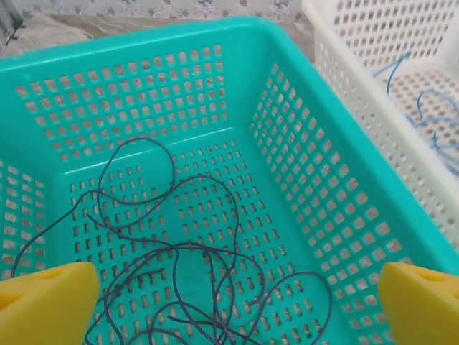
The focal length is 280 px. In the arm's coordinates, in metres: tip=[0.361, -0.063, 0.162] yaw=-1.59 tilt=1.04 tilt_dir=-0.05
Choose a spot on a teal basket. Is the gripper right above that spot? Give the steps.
Teal basket: pixel (143, 79)
Spot straight below the gripper: (228, 324)
Gap right in the image ≈ -0.076 m
Gap up in the image ≈ 0.176 m
Image right, in the arm's axes = (cos(yaw), sin(yaw)) = (cos(-1.59), sin(-1.59)) = (-0.019, -1.000)
Image up, in the arm's axes = (-sin(yaw), cos(yaw)) = (1.000, -0.019)
Move = gap right × image right + gap up × image up = -0.076 × (-0.019, -1.000) + 0.176 × (1.000, -0.019) = (0.177, 0.073) m
Target = tip + move = (0.361, -0.063) + (0.177, 0.073) = (0.538, 0.010) m
Distance to move = √(0.177² + 0.073²) = 0.191 m
Lined up (within 0.02 m)? 0.191 ≥ 0.02, so no
